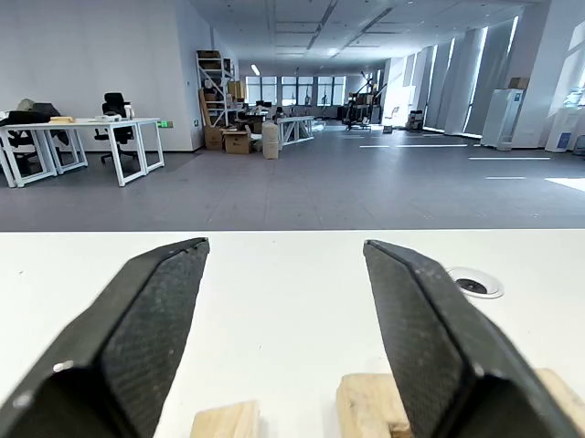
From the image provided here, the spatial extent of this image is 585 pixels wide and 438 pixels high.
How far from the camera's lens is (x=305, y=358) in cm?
21.8

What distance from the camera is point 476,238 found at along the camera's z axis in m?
0.410

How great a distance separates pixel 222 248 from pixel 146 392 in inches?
12.77

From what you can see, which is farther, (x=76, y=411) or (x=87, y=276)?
(x=87, y=276)

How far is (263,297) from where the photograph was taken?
0.286m

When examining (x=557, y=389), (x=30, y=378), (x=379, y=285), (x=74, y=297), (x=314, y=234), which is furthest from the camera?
(x=314, y=234)

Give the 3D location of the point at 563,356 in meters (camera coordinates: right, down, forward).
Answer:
(0.218, 0.099, 0.220)

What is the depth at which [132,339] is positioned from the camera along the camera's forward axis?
5.6 centimetres

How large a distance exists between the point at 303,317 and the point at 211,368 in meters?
0.090

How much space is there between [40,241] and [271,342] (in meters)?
0.383

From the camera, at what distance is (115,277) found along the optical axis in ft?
0.213

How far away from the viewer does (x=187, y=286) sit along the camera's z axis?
8.3 cm

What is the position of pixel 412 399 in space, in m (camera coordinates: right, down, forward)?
(0.029, 0.041, 0.068)

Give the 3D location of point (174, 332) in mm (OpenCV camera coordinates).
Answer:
(-31, 26, 73)

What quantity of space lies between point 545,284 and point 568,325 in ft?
0.231

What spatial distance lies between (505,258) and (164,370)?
1.385ft

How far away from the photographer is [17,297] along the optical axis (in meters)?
0.283

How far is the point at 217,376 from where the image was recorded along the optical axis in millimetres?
204

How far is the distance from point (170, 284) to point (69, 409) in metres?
0.032

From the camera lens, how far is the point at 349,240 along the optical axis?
1.319 feet

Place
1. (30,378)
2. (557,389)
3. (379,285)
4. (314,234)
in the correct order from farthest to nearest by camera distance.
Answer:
(314,234) → (557,389) → (379,285) → (30,378)

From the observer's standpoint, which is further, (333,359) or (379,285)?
(333,359)

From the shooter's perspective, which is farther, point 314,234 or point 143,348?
point 314,234
